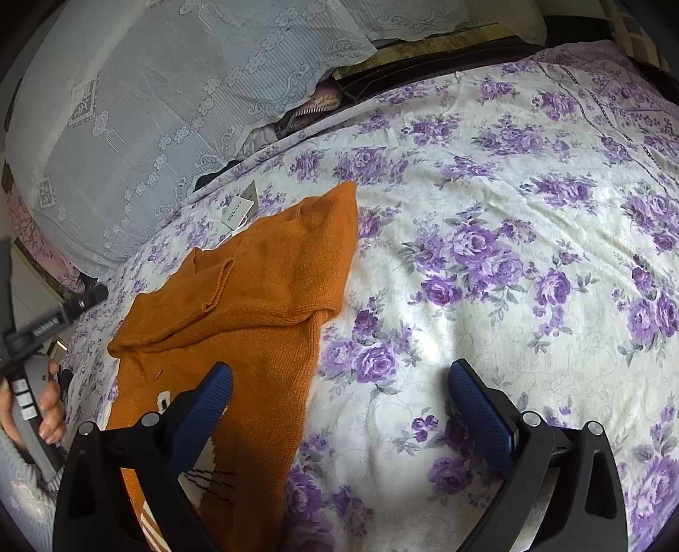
### What distance separates the paper tag at (238, 211) from the camera?
(A) 1.6 inches
(B) 3.3 inches
(C) 14.4 inches
(D) 6.9 inches
(C)

### Is the sweater at (262, 288) in excess of 20 inches from the lens?
(A) No
(B) Yes
(A)

### Measure the flowered bedsheet at (534, 254) to the paper tag at (238, 211), straight line.
(A) 14.4 inches
(B) 9.4 inches
(C) 6.2 inches
(D) 4.0 inches
(A)

### The point at (188, 308) is how far from the camera?
(A) 0.9 inches
(B) 3.9 inches
(C) 8.3 inches
(D) 1.8 inches
(C)

### How far from the camera would you say the point at (537, 387) is?
(A) 1.5 inches
(B) 5.5 inches
(C) 2.9 inches
(C)

